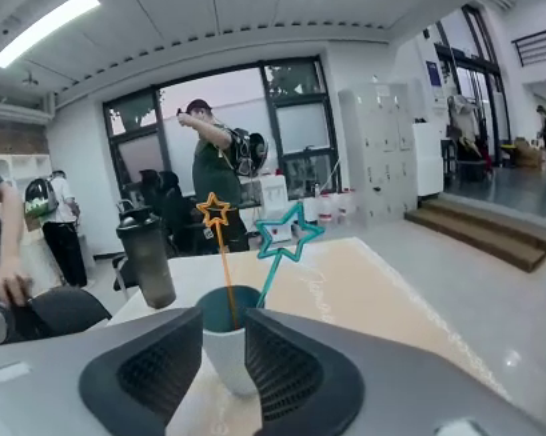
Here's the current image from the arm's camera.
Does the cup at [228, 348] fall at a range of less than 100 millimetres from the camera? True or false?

false

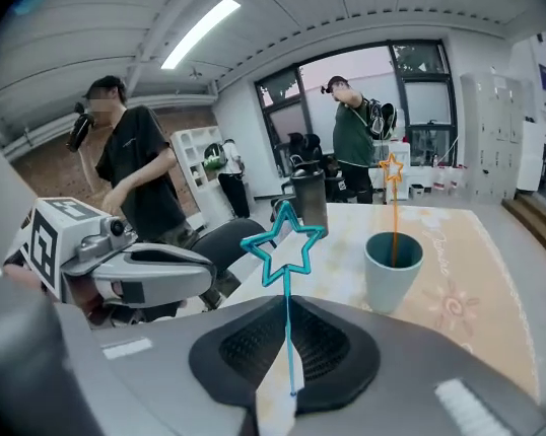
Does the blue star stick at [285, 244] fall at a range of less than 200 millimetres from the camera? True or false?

false

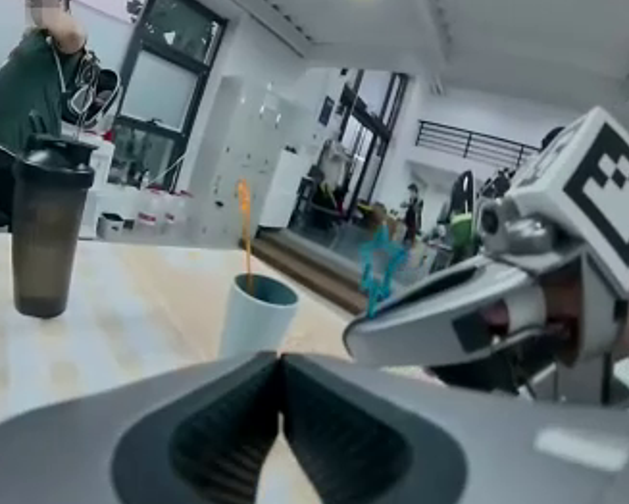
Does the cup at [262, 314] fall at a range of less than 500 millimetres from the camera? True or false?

true

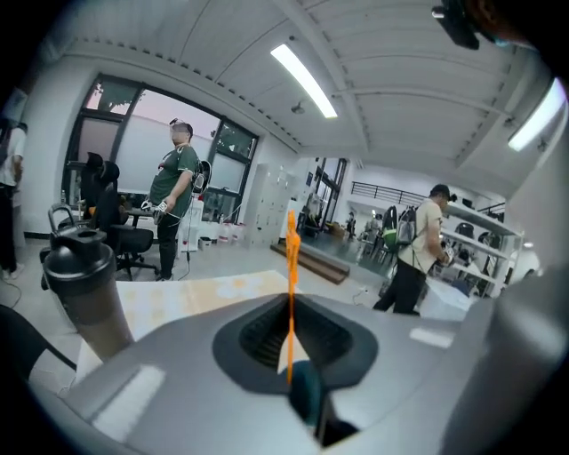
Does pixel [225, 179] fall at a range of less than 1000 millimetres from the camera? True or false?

false

